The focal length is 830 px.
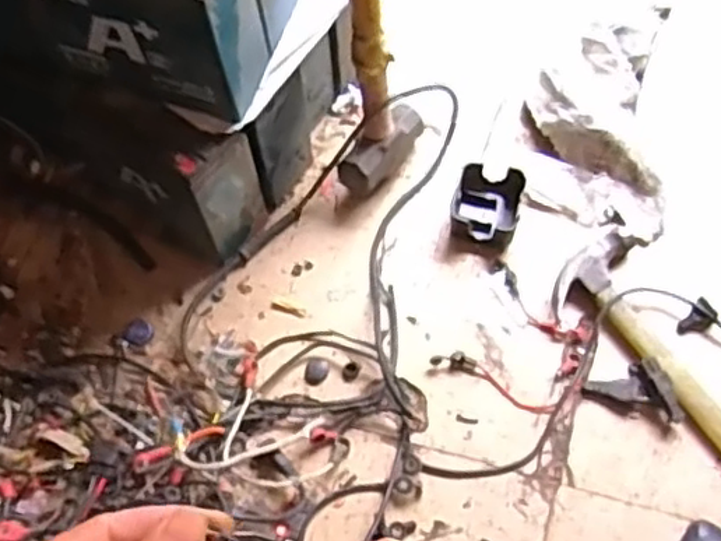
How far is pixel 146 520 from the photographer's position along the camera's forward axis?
11.99 inches

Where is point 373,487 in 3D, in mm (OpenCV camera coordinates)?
(13, 208, 789)

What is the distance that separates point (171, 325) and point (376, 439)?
248 mm

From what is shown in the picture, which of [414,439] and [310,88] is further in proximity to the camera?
[310,88]

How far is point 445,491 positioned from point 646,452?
0.20 m

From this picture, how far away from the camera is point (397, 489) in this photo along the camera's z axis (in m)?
0.78

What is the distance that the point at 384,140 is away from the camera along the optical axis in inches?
35.50

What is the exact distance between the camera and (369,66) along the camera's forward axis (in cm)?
83.6

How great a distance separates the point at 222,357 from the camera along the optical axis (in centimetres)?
85.3

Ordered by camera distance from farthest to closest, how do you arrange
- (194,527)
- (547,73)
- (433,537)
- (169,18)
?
(547,73), (433,537), (169,18), (194,527)

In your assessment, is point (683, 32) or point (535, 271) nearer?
point (535, 271)

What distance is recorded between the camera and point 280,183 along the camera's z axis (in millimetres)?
922

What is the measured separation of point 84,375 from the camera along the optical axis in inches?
33.20

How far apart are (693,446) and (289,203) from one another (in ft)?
1.62

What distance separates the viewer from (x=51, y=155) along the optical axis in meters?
0.95

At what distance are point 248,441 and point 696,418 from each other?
43.6cm

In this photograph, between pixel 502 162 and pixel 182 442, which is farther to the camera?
pixel 502 162

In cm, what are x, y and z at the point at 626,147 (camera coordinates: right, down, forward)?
(28.9, -13.3, 90.6)

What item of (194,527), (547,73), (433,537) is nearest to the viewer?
(194,527)

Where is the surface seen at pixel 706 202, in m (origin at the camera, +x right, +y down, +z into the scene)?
(0.387, -0.076, 0.929)

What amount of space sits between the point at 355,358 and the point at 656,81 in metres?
0.50

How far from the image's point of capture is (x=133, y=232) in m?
0.93

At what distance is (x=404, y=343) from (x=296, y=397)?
0.12 metres
